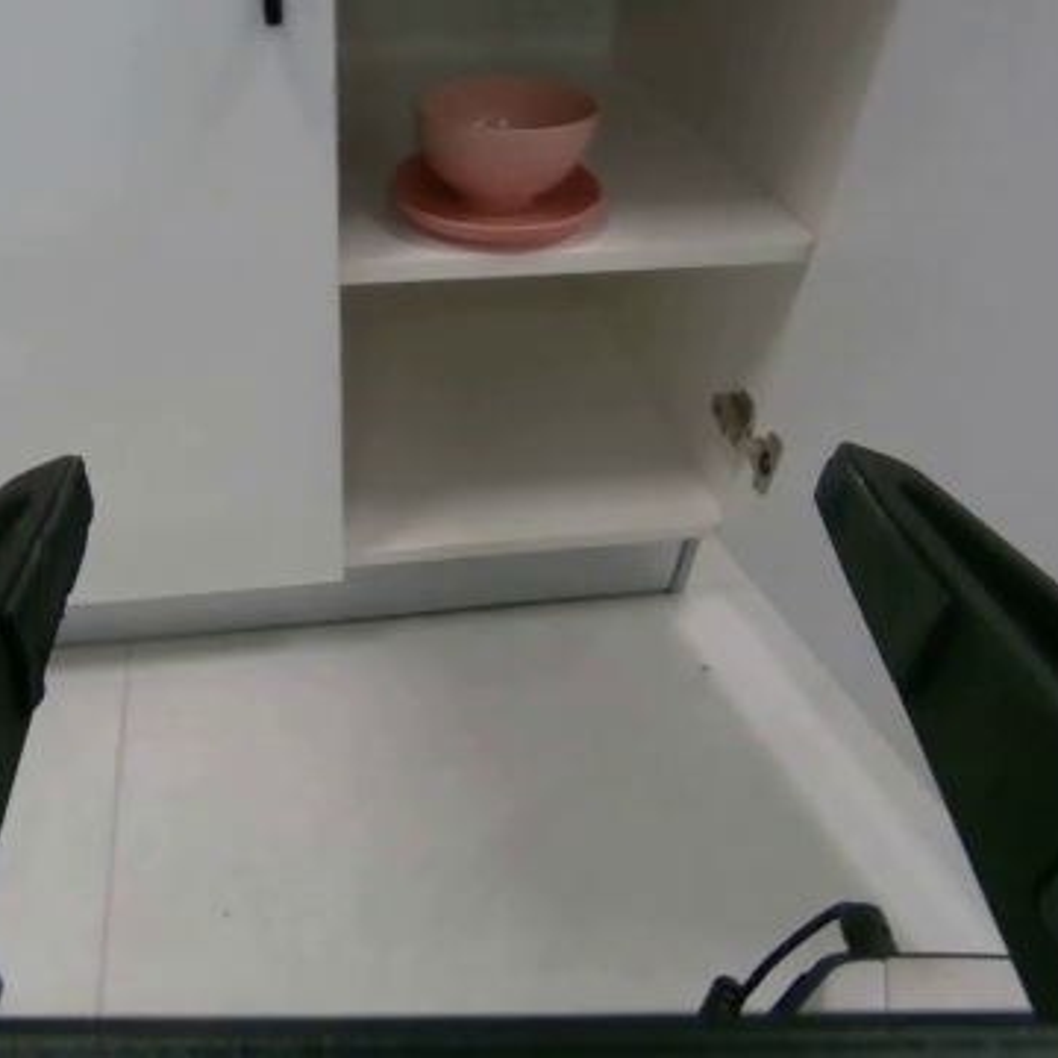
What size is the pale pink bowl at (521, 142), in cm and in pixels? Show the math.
Real span ≈ 12.6 cm
Edge pixels: (421, 142), (589, 142)
Apparent span = 589 − 421 = 168 px
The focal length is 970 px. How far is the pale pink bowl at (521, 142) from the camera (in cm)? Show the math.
Distance from the camera = focal length × real span / apparent span = 970 × 12.6 / 168 = 72.8 cm
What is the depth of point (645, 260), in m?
0.736
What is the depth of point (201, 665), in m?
0.919
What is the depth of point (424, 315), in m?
1.127
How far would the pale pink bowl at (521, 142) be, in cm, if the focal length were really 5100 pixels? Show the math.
Distance from the camera = focal length × real span / apparent span = 5100 × 12.6 / 168 = 382.5 cm
